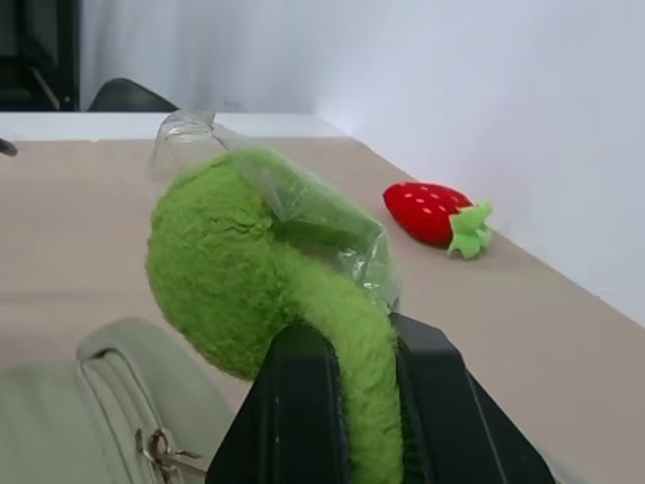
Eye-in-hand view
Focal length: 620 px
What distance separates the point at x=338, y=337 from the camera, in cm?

8.3

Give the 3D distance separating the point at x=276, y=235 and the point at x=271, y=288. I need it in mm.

9

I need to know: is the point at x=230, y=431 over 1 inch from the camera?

yes

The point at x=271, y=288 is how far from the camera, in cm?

9.3

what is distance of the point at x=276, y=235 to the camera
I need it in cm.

9.7

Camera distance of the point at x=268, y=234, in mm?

94

